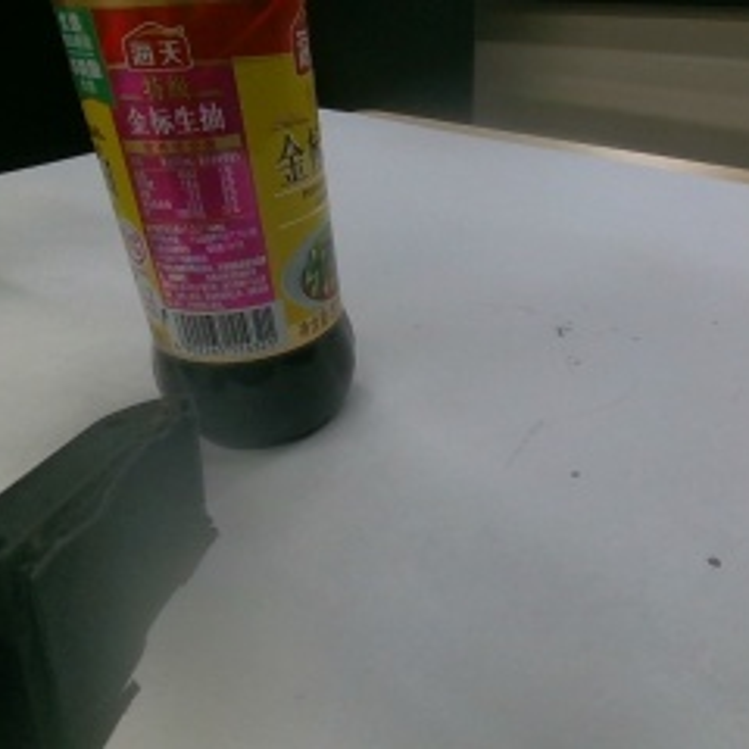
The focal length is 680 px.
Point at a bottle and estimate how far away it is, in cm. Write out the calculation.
Position in the image: (223, 220)
Opposite edges: (120, 230), (327, 201)
Apparent size = √((327 - 120)² + (230 - 201)²) = 209 px
True size ≈ 5.7 cm
Distance = focal length × true size / apparent size = 680 × 5.7 / 209 = 18.5 cm
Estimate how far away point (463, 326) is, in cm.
29.3
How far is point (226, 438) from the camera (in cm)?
21.8
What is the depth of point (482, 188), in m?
0.456
